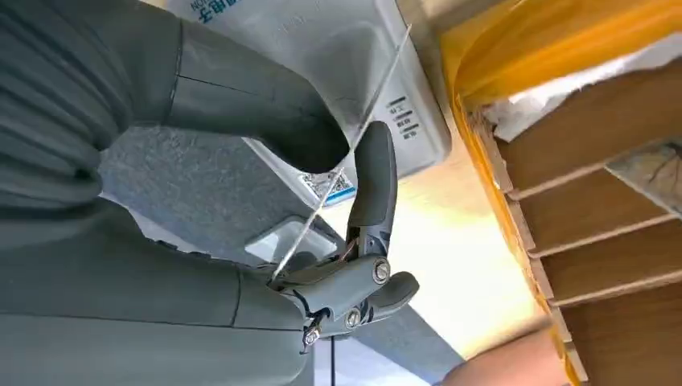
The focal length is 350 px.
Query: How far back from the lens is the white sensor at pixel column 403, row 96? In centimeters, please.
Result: 15.0 centimeters
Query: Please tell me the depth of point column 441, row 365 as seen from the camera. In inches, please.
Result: 120.6 inches
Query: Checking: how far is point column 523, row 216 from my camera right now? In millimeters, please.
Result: 123 millimeters
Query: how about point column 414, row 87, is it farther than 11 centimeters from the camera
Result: Yes
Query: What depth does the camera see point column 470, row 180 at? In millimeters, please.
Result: 227 millimeters
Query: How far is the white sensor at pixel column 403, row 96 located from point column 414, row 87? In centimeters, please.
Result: 0.6 centimeters
